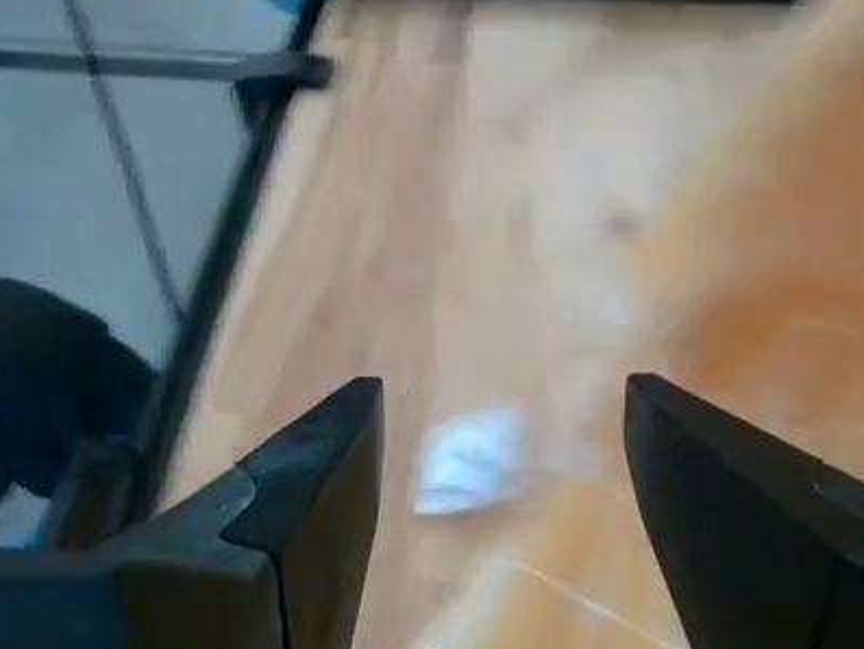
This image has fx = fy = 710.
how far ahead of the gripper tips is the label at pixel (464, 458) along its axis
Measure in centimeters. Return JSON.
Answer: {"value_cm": 13.9}
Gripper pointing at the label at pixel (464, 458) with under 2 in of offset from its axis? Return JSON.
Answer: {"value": false}
